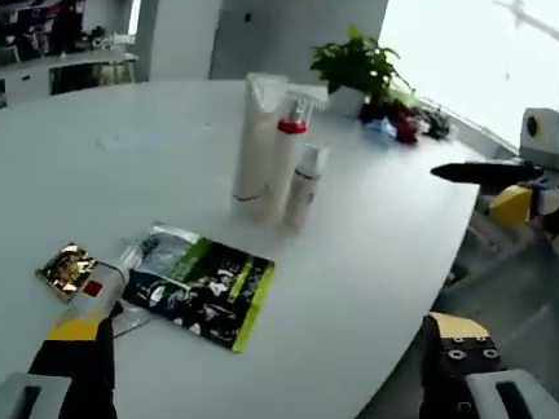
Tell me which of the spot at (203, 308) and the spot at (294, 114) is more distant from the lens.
The spot at (294, 114) sits farther back.
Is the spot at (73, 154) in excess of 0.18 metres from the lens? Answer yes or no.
Yes
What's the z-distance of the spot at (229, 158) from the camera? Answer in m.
It's about 0.503 metres away.
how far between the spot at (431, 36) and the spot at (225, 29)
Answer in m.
Looks like 2.432 metres.
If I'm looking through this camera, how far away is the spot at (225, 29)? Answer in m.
Roughly 2.858 metres from the viewpoint.
